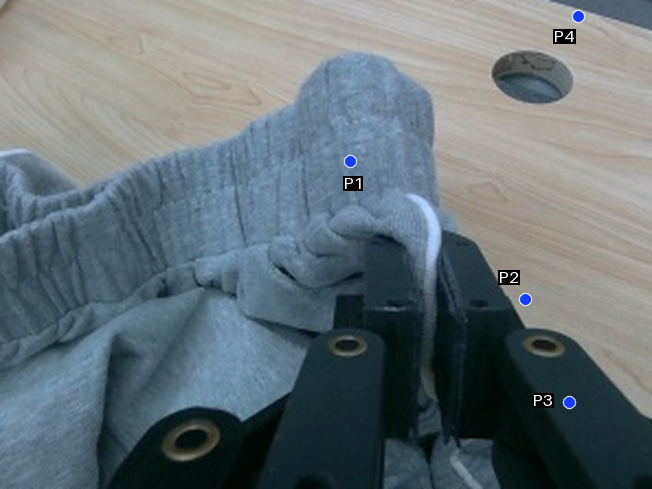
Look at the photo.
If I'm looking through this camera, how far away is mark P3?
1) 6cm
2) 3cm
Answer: 1
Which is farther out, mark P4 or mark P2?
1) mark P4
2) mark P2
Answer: 1
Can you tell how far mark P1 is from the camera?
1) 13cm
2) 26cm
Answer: 1
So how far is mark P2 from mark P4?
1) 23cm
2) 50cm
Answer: 1
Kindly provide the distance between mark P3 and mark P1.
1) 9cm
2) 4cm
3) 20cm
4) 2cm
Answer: 1
